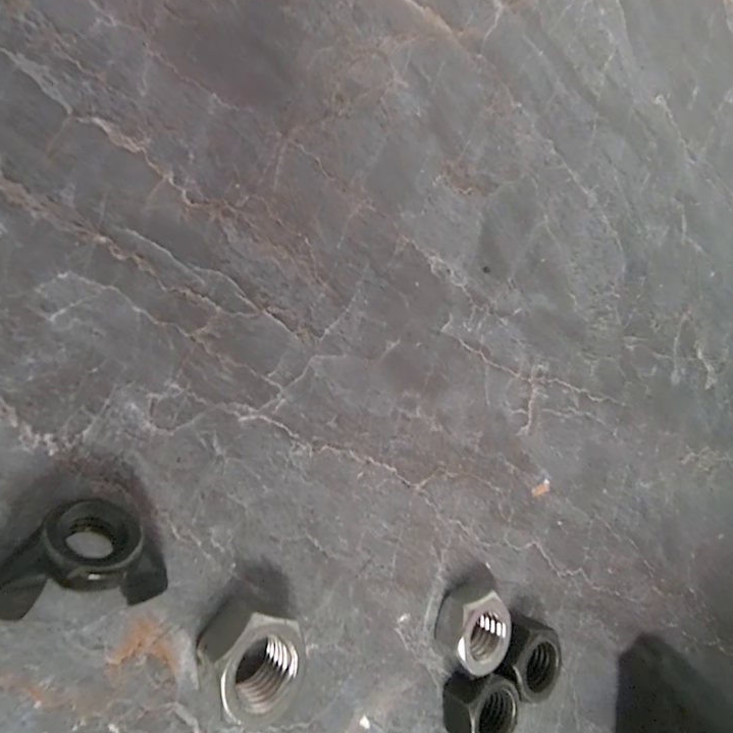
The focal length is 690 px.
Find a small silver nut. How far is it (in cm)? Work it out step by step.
Location: (247, 646)
Edges: (197, 642), (297, 685)
Apparent size = √((297 − 197)² + (685 − 642)²) = 109 px
Actual size ≈ 2.7 cm
Distance from the camera = focal length × actual size / apparent size = 690 × 2.7 / 109 = 17.1 cm
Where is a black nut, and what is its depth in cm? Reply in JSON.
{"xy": [477, 701], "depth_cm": 19.9}
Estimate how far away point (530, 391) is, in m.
0.225
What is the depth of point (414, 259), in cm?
19.9
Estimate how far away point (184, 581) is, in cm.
16.3
